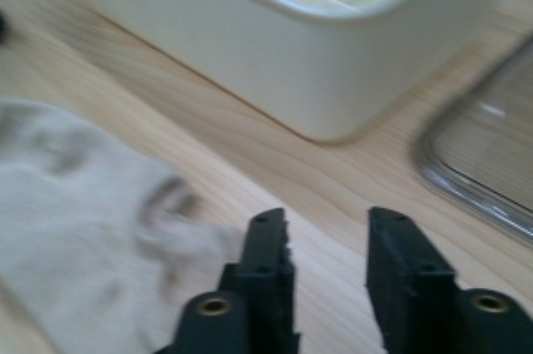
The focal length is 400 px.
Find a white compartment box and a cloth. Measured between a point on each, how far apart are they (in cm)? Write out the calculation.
White compartment box: at (318, 55), depth ≈ 17.9 cm
Cloth: at (70, 205), depth ≈ 20.2 cm
Gap in the image plane ≈ 14.2 cm
Depth gap = 20.2 − 17.9 = 2.3 cm
Distance = √(gap in the image plane² + depth gap²) = √(14.2² + 2.3²) = 14.4 cm
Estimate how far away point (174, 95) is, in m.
0.260
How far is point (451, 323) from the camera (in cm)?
7.2
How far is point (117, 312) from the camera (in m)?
0.164
